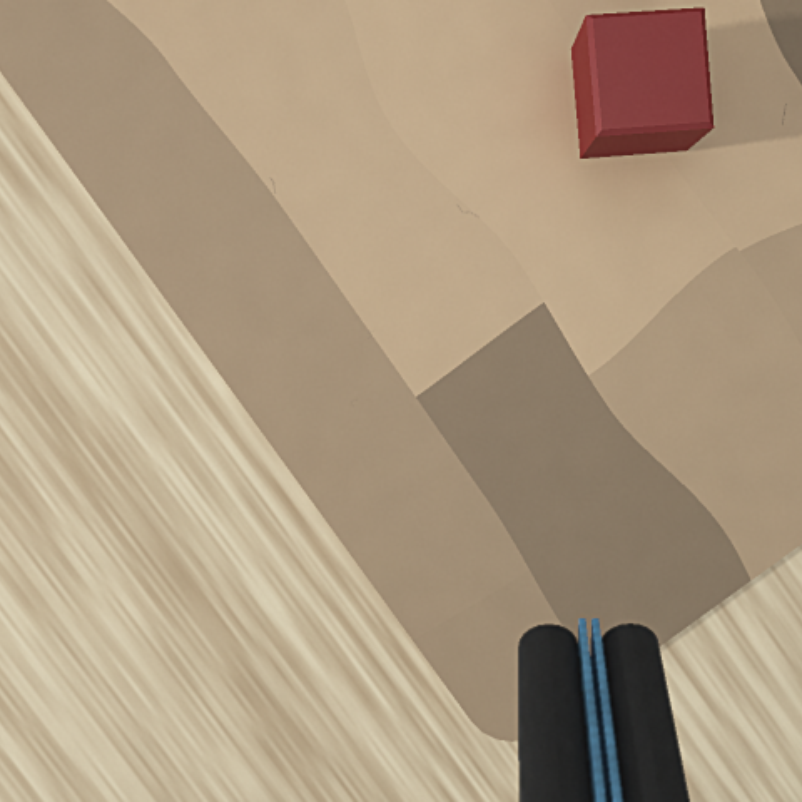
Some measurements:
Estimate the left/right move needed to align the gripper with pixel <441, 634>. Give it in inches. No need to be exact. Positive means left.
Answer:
1
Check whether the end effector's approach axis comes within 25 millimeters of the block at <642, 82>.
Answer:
No.
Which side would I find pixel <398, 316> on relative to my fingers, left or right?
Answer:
left
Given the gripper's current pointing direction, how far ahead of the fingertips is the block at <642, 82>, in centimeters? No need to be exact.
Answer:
14
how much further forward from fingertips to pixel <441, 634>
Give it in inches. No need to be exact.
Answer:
4
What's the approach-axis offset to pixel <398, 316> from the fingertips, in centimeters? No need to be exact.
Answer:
14
